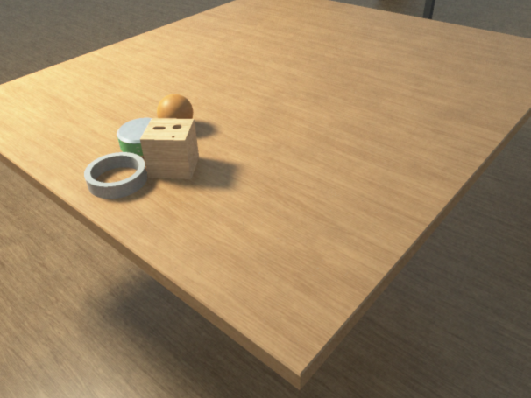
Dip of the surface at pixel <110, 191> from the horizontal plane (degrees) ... 89
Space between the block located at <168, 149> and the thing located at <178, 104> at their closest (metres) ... 0.062
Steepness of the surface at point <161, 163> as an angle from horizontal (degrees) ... 90
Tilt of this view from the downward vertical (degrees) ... 51
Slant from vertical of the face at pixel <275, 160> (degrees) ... 90
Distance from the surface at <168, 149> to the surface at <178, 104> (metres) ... 0.145
